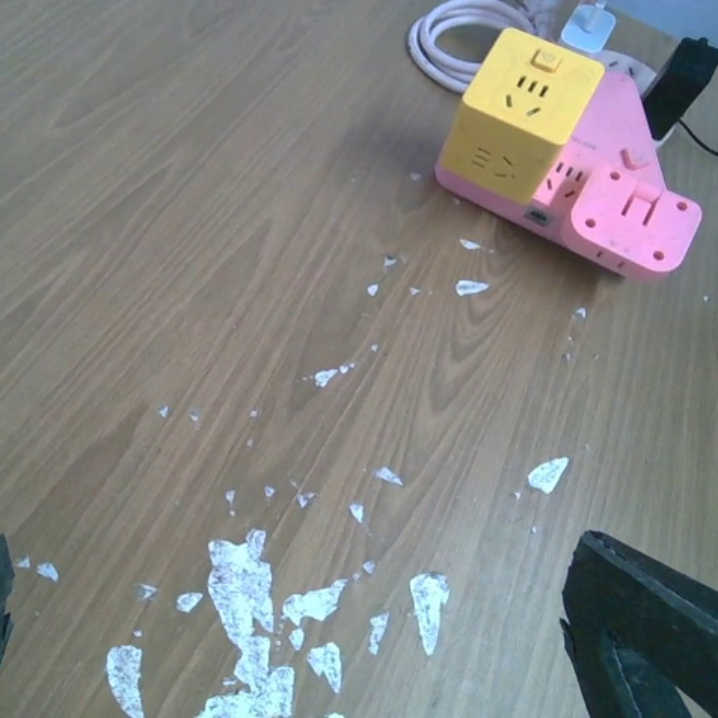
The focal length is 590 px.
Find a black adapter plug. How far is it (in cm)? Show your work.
Position in the image: (684, 76)
Edge pixels: (659, 74), (694, 99)
Size in the image = √((694 - 659)² + (99 - 74)²) = 43 px
Physical size ≈ 3.0 cm
Depth = focal length · physical size / size in the image = 590 · 3.0 / 43 = 41.2 cm
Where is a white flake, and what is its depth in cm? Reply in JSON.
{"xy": [429, 589], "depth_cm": 26.3}
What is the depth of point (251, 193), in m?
0.359
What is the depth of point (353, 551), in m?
0.265
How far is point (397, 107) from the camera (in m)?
0.427
